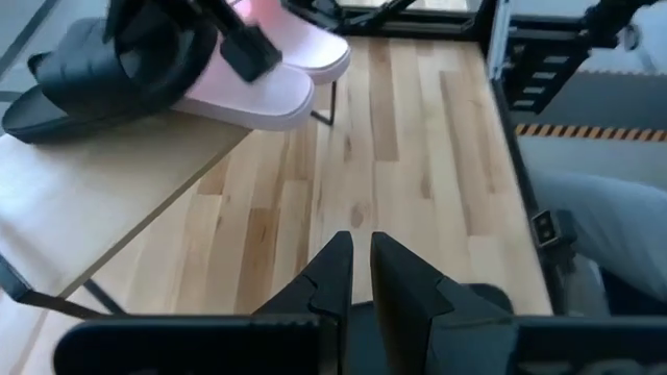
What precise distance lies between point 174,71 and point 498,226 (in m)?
0.46

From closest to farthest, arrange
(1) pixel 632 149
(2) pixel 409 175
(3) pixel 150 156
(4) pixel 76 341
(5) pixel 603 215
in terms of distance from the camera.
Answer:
(4) pixel 76 341
(3) pixel 150 156
(2) pixel 409 175
(5) pixel 603 215
(1) pixel 632 149

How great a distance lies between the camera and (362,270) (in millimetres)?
455

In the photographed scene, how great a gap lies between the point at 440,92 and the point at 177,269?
0.53 meters

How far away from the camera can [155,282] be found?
0.43 meters

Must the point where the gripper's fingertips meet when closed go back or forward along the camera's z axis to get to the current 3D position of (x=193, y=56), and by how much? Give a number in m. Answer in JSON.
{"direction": "forward", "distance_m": 0.145}

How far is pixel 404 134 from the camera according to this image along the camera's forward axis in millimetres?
577

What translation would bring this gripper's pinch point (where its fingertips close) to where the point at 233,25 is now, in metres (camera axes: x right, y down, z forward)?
(-0.087, -0.143, 0.143)

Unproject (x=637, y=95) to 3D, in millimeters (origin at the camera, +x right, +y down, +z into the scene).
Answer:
(1686, -534, 1869)

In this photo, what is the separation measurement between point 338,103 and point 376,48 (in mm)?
176

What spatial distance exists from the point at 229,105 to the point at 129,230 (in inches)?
6.27

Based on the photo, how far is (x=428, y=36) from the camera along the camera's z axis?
703 mm

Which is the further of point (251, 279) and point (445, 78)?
point (445, 78)

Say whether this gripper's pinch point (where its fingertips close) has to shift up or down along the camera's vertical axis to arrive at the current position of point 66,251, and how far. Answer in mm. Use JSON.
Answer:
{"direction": "down", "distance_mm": 36}

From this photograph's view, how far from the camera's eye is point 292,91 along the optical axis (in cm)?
36.7

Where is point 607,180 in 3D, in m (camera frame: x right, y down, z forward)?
(0.627, -0.023, 0.773)

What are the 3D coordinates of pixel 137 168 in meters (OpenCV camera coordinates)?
(-0.207, -0.023, 0.349)

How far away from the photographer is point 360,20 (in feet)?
2.25

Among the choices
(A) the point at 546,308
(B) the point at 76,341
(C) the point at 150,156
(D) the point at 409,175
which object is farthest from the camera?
(D) the point at 409,175

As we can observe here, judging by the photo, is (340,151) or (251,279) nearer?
(251,279)

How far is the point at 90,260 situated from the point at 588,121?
84.90 inches

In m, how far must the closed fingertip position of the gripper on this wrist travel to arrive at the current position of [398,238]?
0.38

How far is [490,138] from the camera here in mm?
580

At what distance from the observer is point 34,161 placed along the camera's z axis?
34.6 centimetres

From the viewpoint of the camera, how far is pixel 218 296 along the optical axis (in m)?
0.43

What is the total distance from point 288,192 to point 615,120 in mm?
2023

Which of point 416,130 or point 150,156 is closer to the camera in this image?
point 150,156
